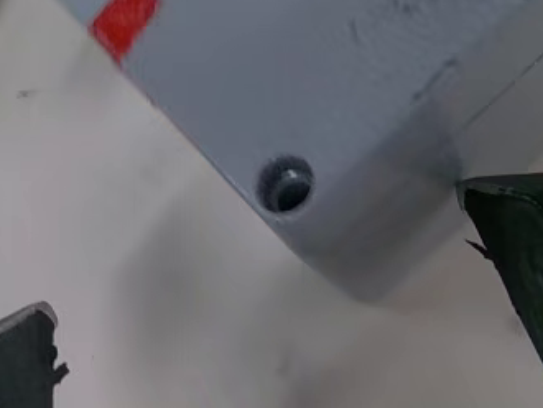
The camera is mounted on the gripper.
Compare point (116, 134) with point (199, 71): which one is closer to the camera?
point (199, 71)
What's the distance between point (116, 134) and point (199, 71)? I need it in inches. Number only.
2.9
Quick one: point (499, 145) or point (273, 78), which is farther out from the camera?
point (499, 145)
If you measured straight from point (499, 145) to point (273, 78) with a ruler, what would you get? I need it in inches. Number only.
1.7
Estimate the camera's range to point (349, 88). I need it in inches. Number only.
3.1
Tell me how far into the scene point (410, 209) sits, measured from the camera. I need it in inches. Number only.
3.9
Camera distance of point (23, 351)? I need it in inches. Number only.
3.6
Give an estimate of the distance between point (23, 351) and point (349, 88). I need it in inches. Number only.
2.3
